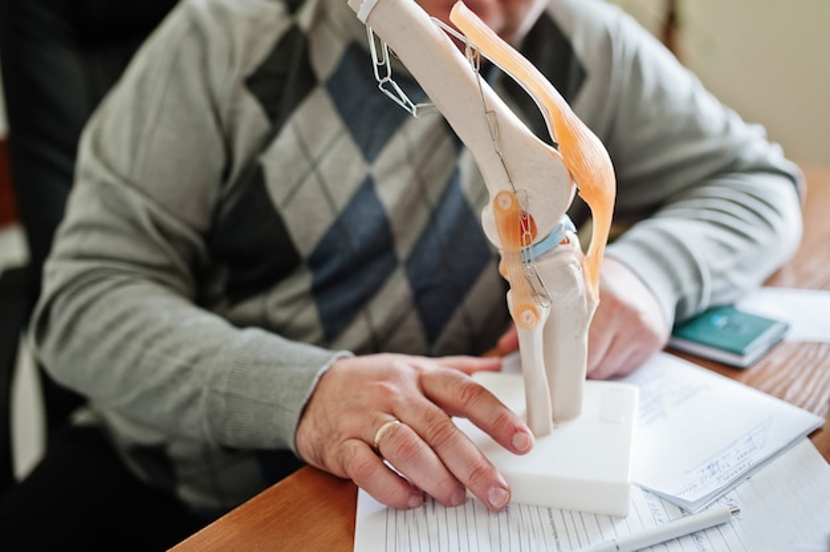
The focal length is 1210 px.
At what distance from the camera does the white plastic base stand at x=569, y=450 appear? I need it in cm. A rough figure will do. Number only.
92

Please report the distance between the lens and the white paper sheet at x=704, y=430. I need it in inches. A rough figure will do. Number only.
38

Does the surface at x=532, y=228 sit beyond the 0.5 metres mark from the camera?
yes

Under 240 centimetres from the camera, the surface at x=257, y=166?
yes

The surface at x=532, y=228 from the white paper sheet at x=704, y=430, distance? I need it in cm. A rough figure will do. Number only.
24

